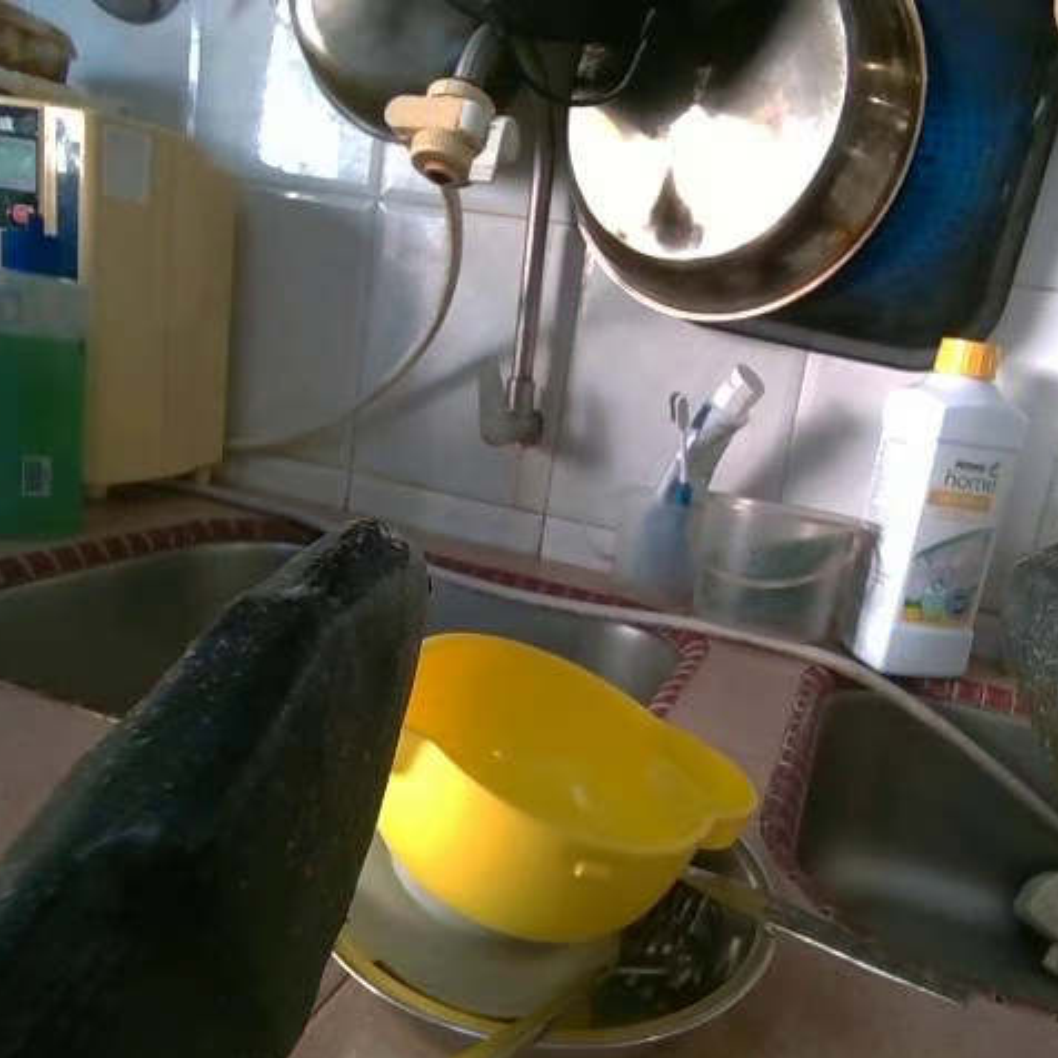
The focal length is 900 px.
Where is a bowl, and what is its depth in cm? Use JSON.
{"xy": [563, 767], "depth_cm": 30.1}
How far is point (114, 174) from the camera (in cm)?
62.4
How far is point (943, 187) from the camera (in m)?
0.583
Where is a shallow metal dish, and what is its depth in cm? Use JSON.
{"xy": [736, 176], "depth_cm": 58.7}
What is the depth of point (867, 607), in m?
0.606
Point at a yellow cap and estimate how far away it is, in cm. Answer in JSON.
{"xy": [959, 356], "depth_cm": 58.3}
